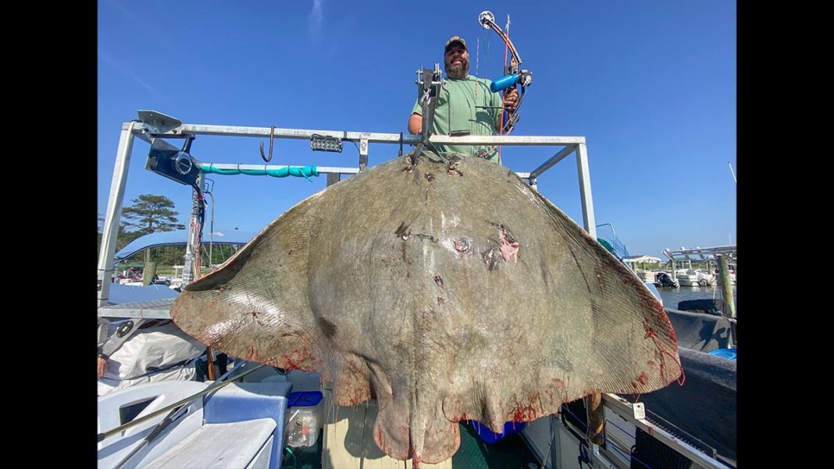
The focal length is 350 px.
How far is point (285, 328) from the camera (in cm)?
93.9
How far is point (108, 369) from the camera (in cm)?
136.8
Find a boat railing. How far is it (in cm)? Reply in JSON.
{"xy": [187, 131], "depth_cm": 132.7}
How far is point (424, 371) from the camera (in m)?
0.75
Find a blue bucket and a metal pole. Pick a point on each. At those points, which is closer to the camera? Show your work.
Blue bucket: pixel (493, 435), depth: about 164.0 cm
Metal pole: pixel (114, 211), depth: about 125.4 cm
Depths: 125.4 < 164.0
Answer: metal pole
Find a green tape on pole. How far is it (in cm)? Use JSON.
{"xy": [266, 171], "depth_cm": 180.1}
